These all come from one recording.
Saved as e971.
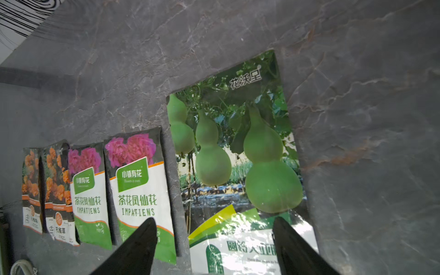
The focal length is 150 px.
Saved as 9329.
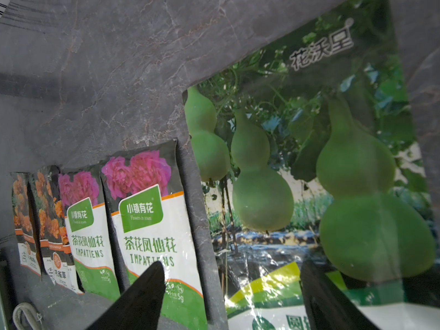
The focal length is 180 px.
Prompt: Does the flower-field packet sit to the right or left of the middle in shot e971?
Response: left

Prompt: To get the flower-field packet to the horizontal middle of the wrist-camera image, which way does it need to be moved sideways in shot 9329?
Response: right

